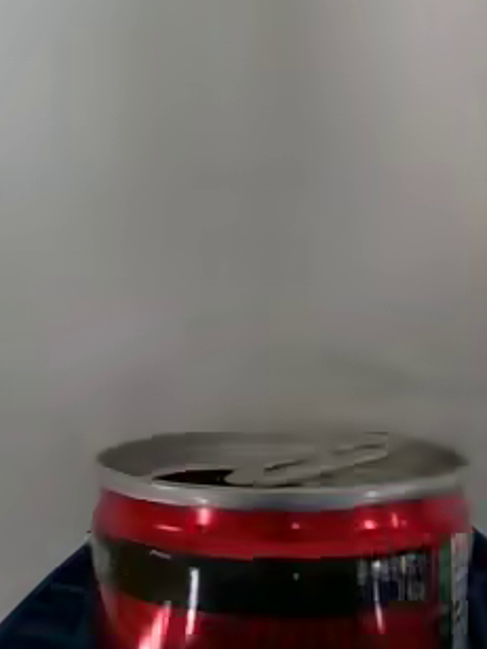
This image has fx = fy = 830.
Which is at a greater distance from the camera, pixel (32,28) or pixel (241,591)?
pixel (32,28)

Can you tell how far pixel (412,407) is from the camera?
145 millimeters

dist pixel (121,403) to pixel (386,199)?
59 millimeters

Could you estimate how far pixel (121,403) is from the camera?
146 millimeters

